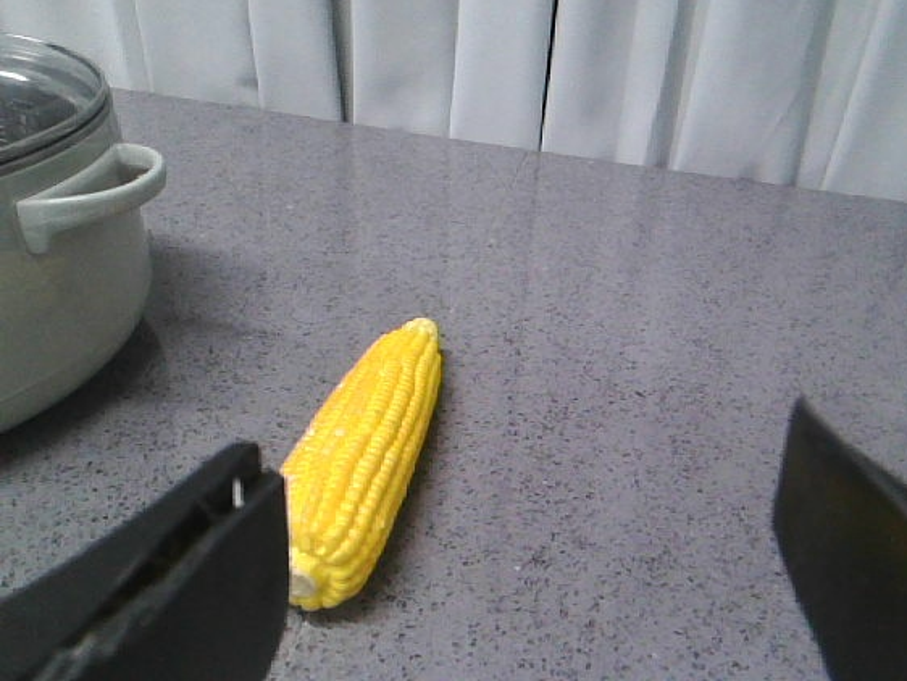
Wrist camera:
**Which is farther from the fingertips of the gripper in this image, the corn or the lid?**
the lid

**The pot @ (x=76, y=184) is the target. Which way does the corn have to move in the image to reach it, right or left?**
left

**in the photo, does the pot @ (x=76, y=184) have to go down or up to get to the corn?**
down

